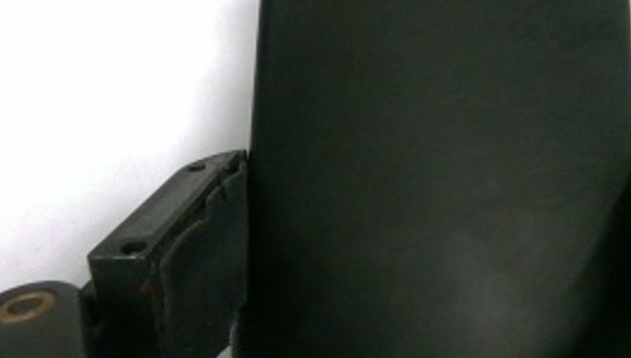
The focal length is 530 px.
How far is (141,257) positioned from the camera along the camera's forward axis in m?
0.07

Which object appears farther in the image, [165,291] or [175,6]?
[175,6]

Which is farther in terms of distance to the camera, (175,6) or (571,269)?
(175,6)

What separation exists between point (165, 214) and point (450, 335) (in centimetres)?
5.0

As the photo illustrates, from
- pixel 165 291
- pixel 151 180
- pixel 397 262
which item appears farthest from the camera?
pixel 151 180

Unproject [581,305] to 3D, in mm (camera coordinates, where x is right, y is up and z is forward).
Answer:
(46, -22, 85)

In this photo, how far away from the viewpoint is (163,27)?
156mm

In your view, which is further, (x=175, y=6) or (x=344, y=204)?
(x=175, y=6)

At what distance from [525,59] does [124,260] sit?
0.07 metres

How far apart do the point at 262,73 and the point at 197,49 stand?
5.8cm

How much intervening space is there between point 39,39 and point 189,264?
0.11 metres

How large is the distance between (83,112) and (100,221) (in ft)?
0.10

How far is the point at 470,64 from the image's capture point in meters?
0.10

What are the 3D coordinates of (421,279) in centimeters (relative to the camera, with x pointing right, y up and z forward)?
(1.9, -1.8, 9.1)

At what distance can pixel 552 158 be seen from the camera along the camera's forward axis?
8.9 centimetres

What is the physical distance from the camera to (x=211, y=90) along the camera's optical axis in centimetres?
15.0

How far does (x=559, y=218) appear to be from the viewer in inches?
3.44

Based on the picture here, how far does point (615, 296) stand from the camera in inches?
3.32

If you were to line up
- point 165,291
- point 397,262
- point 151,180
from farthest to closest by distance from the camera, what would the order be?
point 151,180
point 397,262
point 165,291

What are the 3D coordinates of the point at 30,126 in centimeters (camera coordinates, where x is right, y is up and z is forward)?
(-7.4, 1.4, 15.1)

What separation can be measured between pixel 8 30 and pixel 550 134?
0.15 m

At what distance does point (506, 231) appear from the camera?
0.291ft

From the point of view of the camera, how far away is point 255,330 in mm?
96
